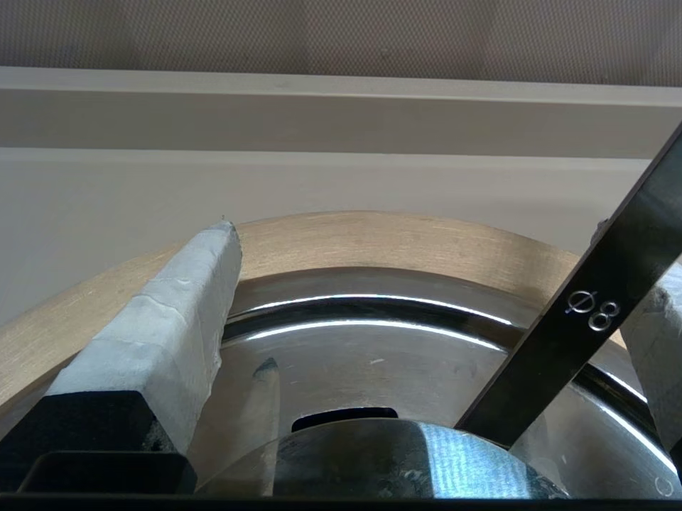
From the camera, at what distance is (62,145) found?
0.709ft

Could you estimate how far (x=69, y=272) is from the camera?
171mm

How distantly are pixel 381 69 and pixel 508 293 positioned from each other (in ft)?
0.386

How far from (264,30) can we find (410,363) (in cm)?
14.8

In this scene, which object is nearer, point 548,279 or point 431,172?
point 548,279

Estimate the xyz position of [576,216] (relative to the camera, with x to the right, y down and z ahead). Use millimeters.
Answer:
(99, -17, 187)

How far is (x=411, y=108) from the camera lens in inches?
7.71

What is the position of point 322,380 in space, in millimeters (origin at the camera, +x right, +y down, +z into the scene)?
(-5, 37, 138)

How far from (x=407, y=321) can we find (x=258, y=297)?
0.159 feet

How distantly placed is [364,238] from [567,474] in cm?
9.7

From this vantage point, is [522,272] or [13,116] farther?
[13,116]

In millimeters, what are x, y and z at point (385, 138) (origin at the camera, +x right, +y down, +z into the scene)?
(20, -52, 207)

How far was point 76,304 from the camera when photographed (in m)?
0.150

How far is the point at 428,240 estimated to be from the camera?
16.7cm

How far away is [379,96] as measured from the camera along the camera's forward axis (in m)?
0.193

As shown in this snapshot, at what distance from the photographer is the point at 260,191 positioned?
0.198 metres

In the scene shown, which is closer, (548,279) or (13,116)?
(548,279)

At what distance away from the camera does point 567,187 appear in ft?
0.646

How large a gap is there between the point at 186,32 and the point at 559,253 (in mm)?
175

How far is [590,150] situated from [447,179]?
0.070m

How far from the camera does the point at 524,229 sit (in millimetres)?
182
